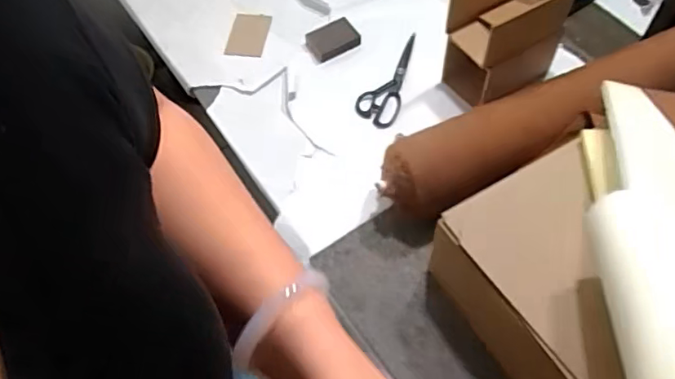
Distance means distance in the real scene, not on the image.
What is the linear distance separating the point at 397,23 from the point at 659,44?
48.4 cm

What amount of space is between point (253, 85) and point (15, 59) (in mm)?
832

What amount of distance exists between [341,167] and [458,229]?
12.50 inches

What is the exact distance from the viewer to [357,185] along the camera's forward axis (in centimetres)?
96.3

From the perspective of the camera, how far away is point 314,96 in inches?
42.28

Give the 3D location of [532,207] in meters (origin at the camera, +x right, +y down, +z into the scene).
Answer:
(0.251, 0.023, 0.716)

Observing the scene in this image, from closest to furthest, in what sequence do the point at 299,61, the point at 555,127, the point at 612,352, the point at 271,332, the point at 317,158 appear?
the point at 271,332 < the point at 612,352 < the point at 555,127 < the point at 317,158 < the point at 299,61

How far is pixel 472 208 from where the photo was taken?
0.739m

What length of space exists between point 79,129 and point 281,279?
159 millimetres

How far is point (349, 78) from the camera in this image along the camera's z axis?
3.582ft

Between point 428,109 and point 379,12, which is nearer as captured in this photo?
point 428,109

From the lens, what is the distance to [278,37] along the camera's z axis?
3.733ft

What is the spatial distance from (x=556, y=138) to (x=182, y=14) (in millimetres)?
828

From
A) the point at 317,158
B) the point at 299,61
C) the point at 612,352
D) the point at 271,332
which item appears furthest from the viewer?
the point at 299,61

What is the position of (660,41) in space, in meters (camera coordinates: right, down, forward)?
(0.565, -0.258, 0.968)

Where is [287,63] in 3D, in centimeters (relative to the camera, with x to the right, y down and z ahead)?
(-9.9, -25.1, 110.9)

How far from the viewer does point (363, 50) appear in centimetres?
113.6

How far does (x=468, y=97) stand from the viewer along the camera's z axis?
105.3cm

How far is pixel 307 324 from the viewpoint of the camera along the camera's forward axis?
352mm

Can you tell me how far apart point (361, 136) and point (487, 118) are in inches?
9.25

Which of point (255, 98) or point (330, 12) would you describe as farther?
point (330, 12)

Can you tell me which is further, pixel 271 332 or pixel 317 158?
pixel 317 158

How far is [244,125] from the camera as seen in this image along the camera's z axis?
103.7 centimetres
